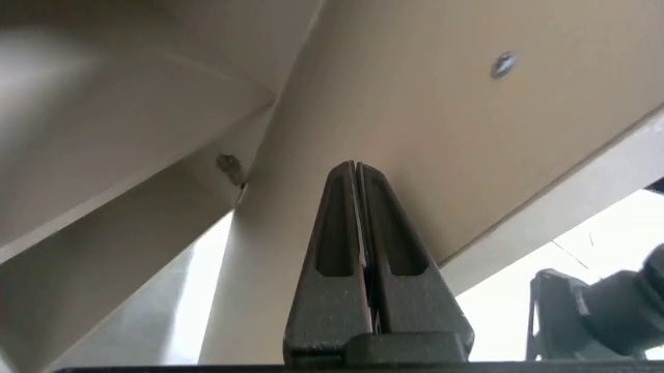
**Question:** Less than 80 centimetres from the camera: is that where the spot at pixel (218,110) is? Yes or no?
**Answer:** Yes.

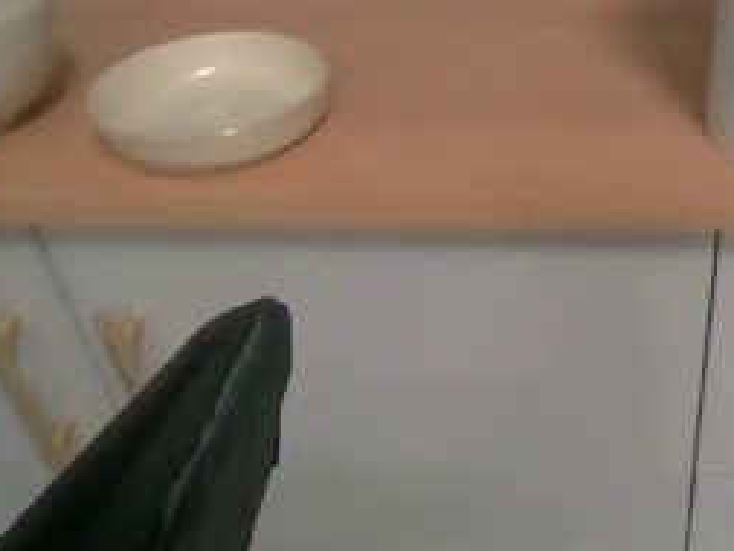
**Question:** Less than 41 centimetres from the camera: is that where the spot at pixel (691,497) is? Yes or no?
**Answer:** No.

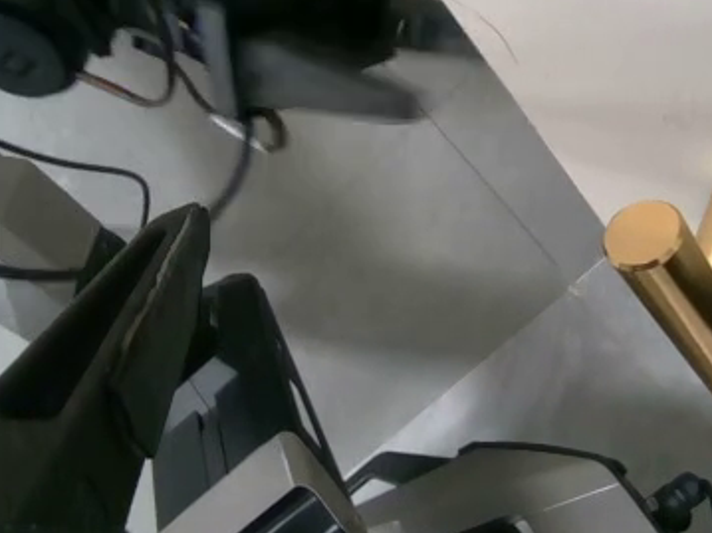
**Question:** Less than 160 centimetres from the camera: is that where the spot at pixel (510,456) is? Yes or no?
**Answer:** Yes.

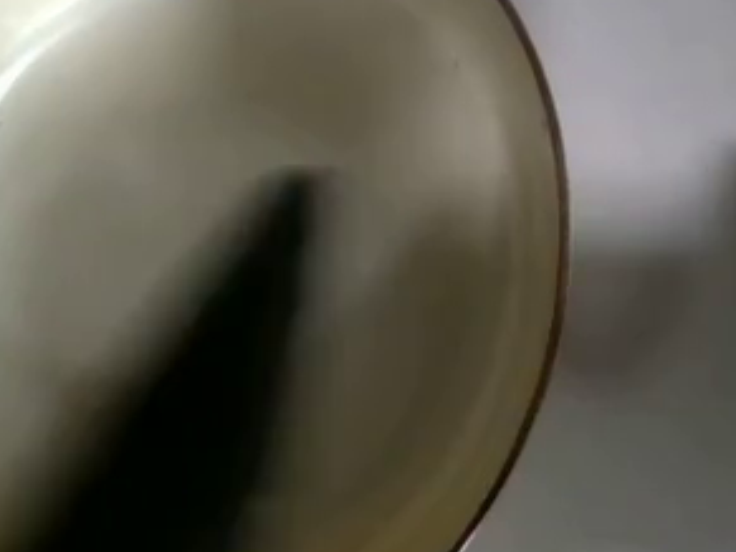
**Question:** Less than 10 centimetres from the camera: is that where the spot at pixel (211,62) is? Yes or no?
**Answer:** No.

